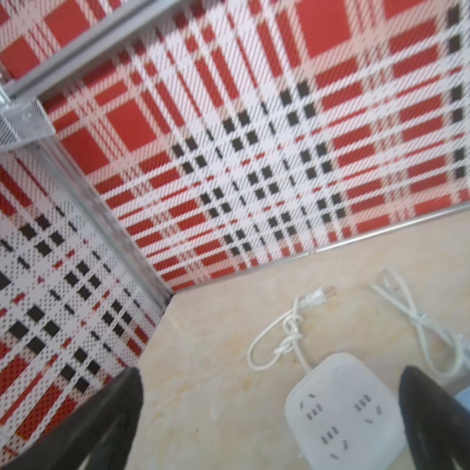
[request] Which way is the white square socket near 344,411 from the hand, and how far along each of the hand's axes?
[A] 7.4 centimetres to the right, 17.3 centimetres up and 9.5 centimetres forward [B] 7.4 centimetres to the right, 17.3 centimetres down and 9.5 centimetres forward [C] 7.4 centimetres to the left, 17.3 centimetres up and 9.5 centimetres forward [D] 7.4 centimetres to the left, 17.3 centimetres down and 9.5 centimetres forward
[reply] B
